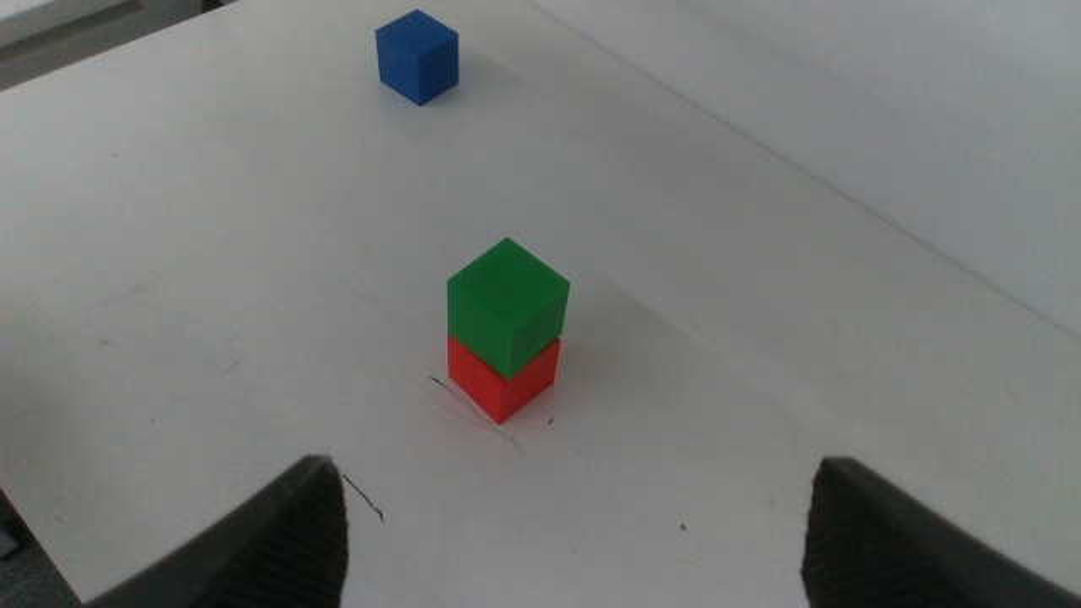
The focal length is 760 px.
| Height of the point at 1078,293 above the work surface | 29 millimetres. |
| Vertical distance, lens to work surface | 425 millimetres. |
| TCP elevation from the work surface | 313 millimetres. |
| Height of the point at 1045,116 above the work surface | 135 millimetres. |
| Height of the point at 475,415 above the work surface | 0 millimetres. |
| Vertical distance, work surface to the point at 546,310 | 92 millimetres. |
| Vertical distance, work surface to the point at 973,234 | 26 millimetres. |
